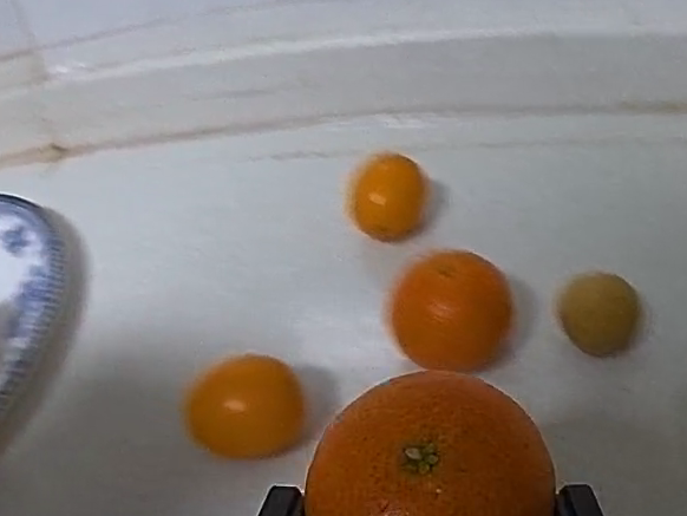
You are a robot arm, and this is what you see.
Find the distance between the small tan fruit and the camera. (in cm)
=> 22.6
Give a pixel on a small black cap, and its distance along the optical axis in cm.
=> Not in view.
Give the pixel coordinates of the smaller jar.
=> Not in view.
